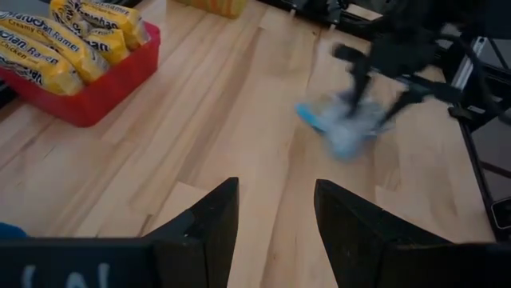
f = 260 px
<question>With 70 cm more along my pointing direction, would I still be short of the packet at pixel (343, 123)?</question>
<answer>No</answer>
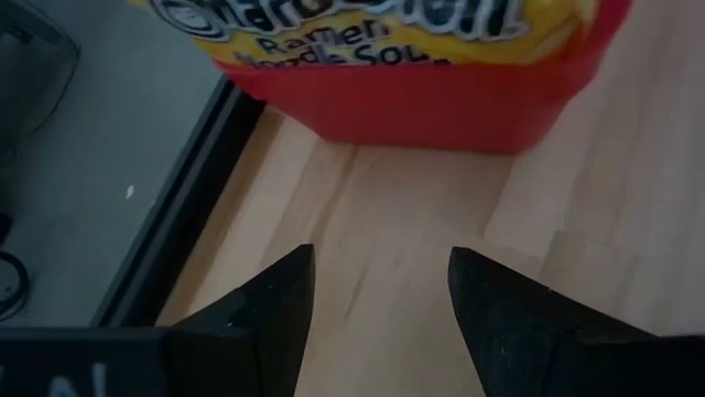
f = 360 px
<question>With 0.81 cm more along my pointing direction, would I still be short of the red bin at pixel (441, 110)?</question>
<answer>Yes</answer>
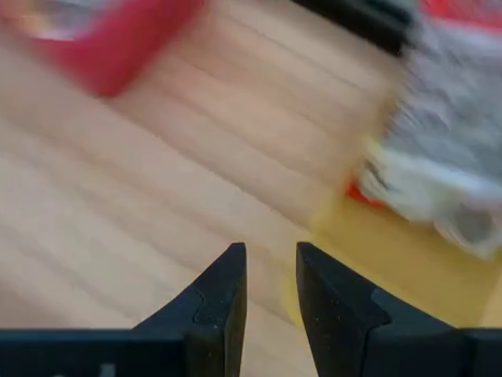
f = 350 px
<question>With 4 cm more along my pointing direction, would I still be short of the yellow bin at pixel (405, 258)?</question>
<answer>Yes</answer>
